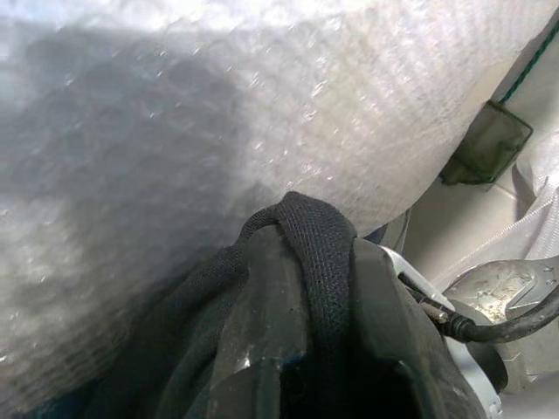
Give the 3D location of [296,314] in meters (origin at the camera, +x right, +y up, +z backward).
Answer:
(0.002, -0.018, -0.060)

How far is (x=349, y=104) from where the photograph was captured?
0.13m

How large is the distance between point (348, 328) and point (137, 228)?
0.07 meters

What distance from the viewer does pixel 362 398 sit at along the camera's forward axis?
0.06 meters

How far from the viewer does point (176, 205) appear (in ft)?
0.37

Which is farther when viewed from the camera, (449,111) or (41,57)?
(449,111)

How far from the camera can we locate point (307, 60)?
106 millimetres

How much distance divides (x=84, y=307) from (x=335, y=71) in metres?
0.12

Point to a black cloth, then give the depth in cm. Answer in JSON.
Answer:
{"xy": [307, 230], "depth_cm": 7.9}

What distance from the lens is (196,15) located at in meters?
0.08

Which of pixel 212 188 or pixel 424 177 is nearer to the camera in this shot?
pixel 212 188

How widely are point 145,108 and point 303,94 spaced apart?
5.1cm

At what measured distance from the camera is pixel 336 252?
0.241 feet

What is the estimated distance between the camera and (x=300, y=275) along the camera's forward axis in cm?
6.9

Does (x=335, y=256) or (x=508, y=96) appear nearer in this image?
(x=335, y=256)

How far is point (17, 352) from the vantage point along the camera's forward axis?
0.379 ft

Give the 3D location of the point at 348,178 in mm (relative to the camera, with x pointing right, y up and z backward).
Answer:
(31, 15, -168)

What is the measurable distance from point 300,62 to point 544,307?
4.32 inches
